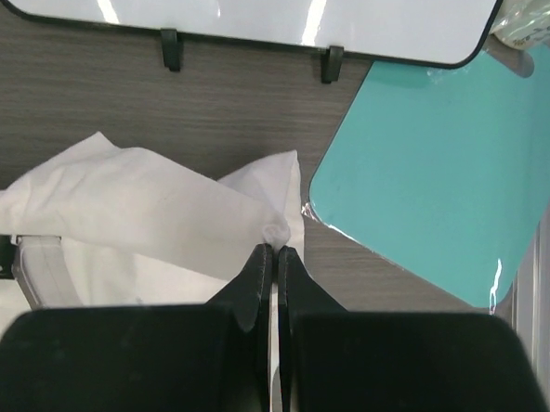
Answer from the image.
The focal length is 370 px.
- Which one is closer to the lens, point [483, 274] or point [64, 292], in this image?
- point [64, 292]
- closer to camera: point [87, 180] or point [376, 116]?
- point [87, 180]
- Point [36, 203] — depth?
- 21 centimeters
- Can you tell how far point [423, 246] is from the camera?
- 37 centimeters
